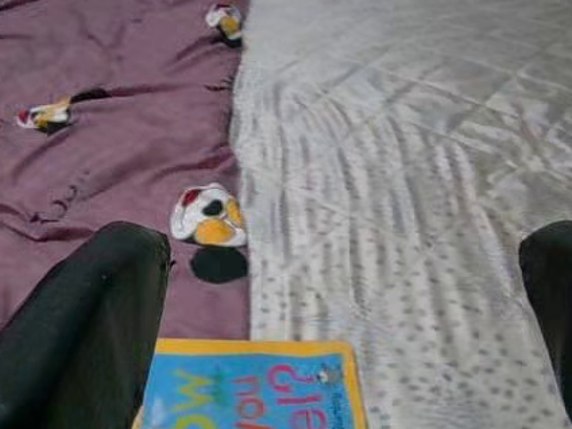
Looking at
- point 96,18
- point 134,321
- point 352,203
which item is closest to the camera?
point 134,321

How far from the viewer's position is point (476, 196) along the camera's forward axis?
0.570m

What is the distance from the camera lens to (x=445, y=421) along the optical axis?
0.402 metres

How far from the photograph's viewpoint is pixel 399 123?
67.3 cm

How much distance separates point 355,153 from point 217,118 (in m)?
0.170

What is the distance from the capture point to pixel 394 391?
0.422m

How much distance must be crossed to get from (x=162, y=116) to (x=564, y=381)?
630 millimetres

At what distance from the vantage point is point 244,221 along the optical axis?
56.3cm

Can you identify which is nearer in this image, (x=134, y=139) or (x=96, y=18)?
(x=134, y=139)

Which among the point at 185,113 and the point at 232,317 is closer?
the point at 232,317

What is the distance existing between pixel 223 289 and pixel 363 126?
0.298m

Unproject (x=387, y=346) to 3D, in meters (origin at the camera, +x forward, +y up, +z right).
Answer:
(0.452, -0.108, 0.084)

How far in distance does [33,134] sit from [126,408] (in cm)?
67.5

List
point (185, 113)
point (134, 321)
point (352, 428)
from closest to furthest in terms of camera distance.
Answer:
point (134, 321) → point (352, 428) → point (185, 113)

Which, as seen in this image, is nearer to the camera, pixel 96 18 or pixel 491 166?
pixel 491 166

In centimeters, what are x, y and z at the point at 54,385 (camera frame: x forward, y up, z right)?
(6.0, -1.8, -2.5)

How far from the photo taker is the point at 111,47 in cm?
82.4

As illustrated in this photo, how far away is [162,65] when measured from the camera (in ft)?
2.538

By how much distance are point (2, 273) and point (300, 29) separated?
1.906 ft

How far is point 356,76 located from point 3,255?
49.2 centimetres

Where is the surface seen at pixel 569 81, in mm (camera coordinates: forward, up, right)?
(718, 178, 379)

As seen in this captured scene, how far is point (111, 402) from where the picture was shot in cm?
7.7

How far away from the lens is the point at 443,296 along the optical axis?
0.482 metres
